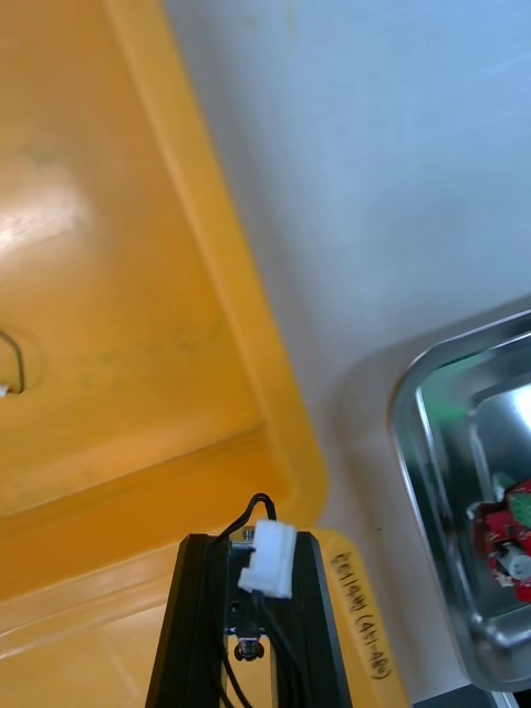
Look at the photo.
The camera sees pixel column 58, row 94 at a depth of 193 mm.
The camera sees pixel column 362, row 425 at a depth of 255 mm.
The camera sees pixel column 72, row 427 at a depth of 239 mm.
